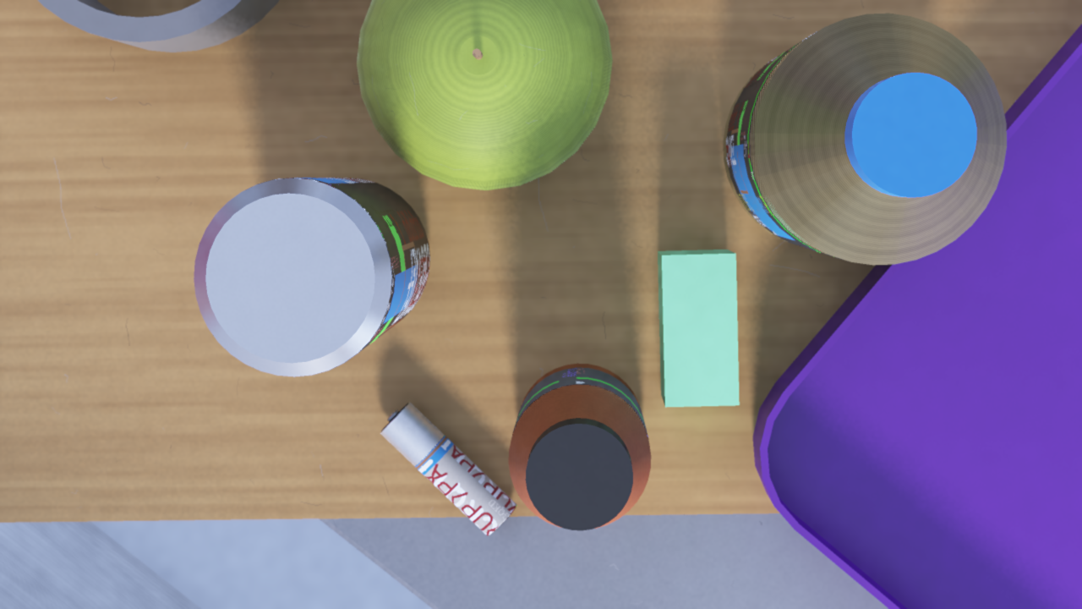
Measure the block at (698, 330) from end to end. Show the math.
Real size ≈ 4.9 cm
Edge pixels: (696, 250), (700, 405)
Size in pixels = √((700 − 696)² + (405 − 250)²) = 155 px
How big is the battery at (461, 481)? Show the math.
Real size ≈ 5.1 cm
Edge pixels: (391, 414), (503, 521)
Size in pixels = √((503 − 391)² + (521 − 414)²) = 155 px
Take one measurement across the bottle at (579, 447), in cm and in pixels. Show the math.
Real size ≈ 4.1 cm
Edge pixels: (510, 447), (649, 447)
Size in pixels = 649 − 510 = 139 px
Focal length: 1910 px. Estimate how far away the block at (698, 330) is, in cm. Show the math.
Depth = focal length × real size ÷ size in pixels = 1910 × 4.9 ÷ 155 = 60.4 cm
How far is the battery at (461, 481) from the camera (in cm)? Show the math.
Depth = focal length × real size ÷ size in pixels = 1910 × 5.1 ÷ 155 = 62.8 cm
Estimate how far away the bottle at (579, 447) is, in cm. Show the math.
Depth = focal length × real size ÷ size in pixels = 1910 × 4.1 ÷ 139 = 56.3 cm
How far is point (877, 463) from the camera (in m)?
0.636
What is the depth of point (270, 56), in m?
0.635
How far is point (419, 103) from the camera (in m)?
0.567
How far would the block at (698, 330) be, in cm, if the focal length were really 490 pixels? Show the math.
Depth = focal length × real size ÷ size in pixels = 490 × 4.9 ÷ 155 = 15.5 cm
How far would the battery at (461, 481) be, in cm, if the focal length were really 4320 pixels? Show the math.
Depth = focal length × real size ÷ size in pixels = 4320 × 5.1 ÷ 155 = 142.1 cm
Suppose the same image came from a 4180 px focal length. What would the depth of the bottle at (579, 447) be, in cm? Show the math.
Depth = focal length × real size ÷ size in pixels = 4180 × 4.1 ÷ 139 = 123.3 cm
